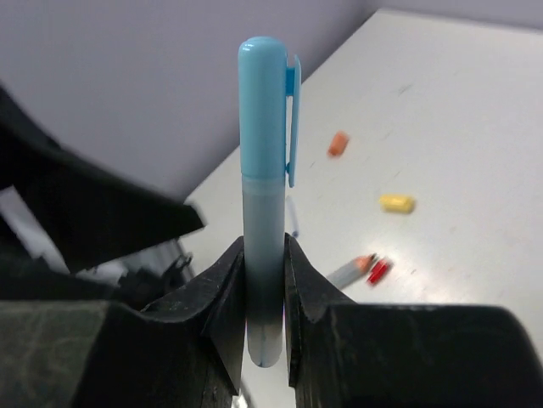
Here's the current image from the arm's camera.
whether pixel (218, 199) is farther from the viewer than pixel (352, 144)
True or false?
True
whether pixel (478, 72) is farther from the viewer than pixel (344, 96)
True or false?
False
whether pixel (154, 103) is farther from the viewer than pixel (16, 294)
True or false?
True
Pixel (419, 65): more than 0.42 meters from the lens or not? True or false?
True
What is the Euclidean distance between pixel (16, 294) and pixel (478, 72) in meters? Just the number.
0.645
